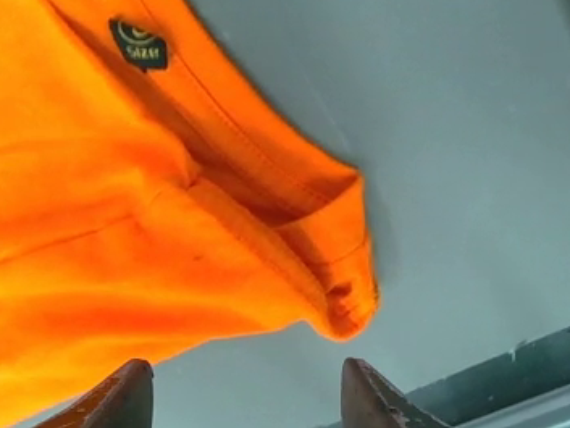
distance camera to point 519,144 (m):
0.200
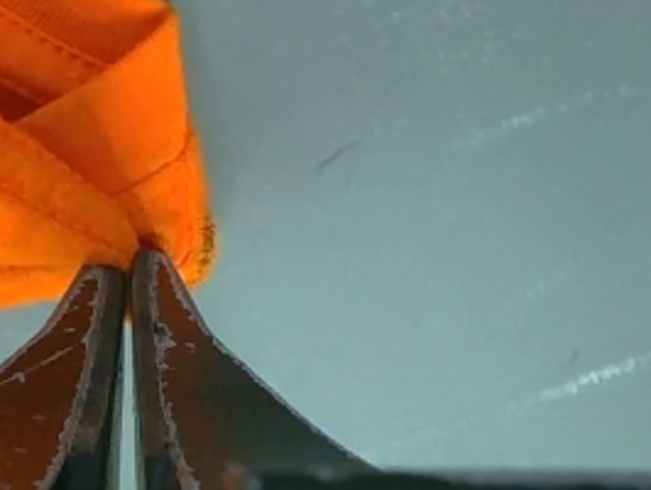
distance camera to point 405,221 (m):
0.173
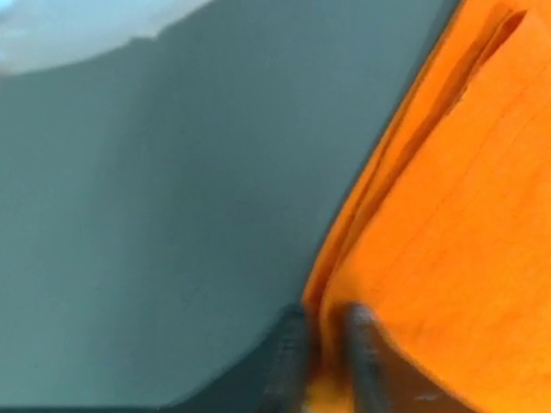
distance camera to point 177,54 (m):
0.143
